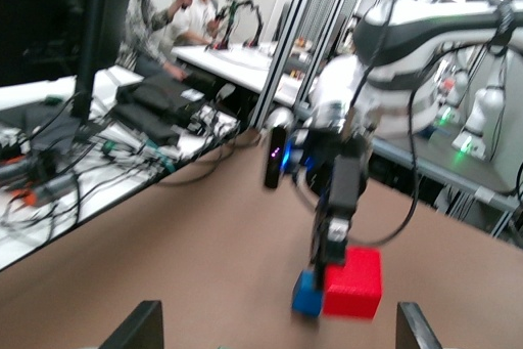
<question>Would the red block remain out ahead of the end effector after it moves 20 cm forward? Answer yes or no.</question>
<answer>yes</answer>
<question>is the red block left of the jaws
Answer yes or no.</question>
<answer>no</answer>
